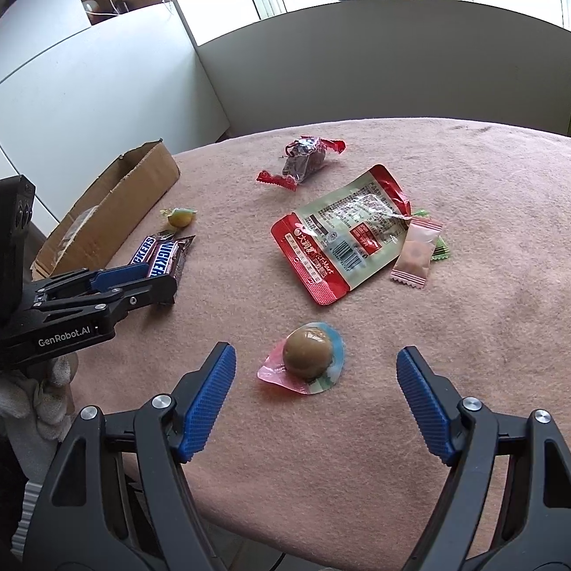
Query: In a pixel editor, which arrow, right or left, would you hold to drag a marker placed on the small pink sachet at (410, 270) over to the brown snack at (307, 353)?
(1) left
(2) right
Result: 1
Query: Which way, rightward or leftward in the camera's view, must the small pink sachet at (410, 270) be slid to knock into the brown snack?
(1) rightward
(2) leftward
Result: 2
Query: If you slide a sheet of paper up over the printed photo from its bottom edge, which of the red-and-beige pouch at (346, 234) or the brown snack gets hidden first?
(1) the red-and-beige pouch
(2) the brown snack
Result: 2
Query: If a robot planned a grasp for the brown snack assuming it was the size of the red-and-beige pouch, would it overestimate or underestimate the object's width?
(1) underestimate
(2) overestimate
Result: 2
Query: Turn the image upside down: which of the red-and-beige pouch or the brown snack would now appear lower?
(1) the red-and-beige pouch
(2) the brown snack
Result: 1
